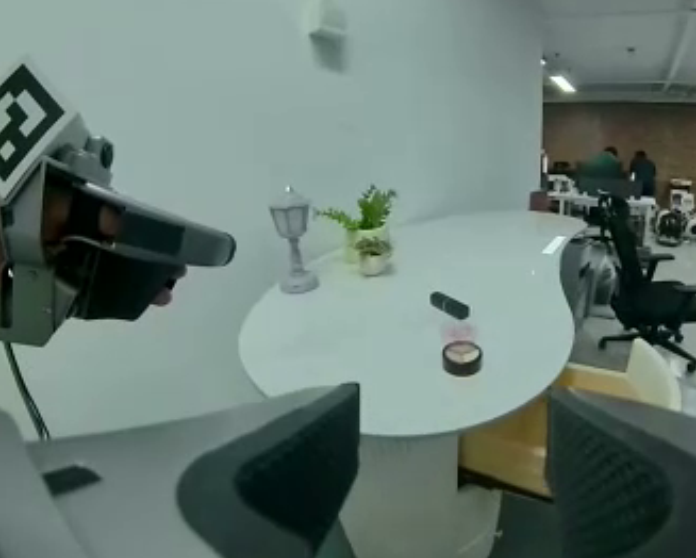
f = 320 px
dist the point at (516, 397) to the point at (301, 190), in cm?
65.3cm
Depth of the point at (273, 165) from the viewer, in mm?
719mm
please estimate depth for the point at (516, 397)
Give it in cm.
30.5cm
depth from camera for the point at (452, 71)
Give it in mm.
1057mm
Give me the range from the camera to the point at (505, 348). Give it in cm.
38.6cm
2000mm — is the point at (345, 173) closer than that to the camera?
yes
